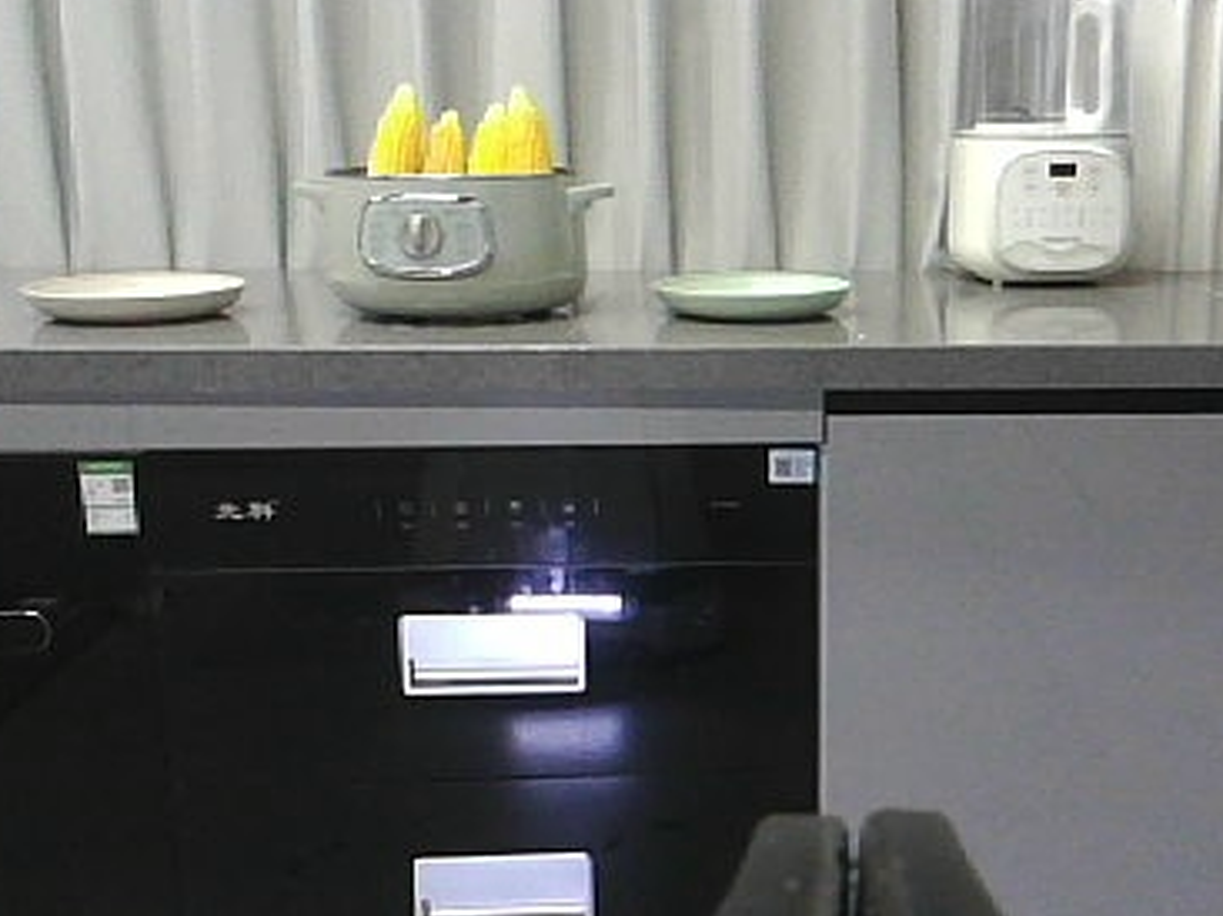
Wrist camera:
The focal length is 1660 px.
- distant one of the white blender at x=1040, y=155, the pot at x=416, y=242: the white blender
